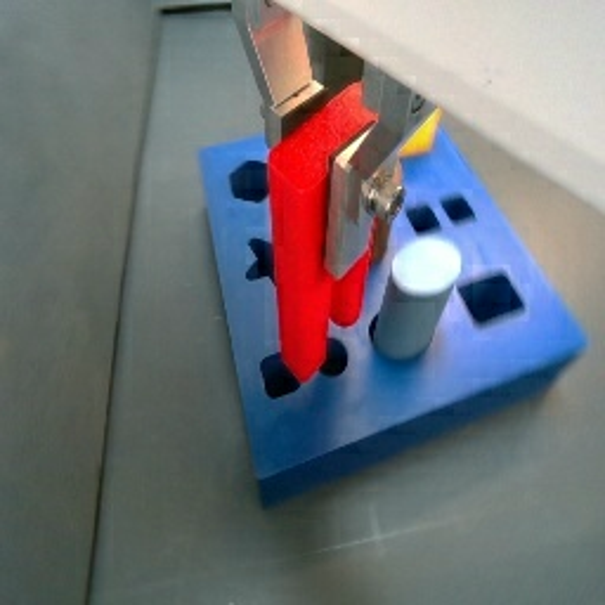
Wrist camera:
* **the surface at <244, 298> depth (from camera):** 10.1 inches
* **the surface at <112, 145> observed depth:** 14.4 inches
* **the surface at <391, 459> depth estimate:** 10.1 inches
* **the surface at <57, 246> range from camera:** 11.0 inches
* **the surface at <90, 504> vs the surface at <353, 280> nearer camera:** The surface at <353, 280>
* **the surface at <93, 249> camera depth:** 12.0 inches
